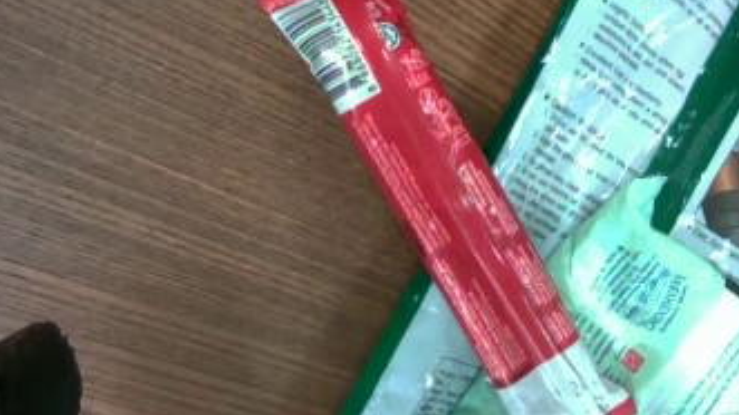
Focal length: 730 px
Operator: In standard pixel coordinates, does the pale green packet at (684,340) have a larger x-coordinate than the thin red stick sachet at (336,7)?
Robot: yes
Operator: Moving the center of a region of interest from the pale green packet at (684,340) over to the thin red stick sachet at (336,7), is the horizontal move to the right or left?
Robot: left
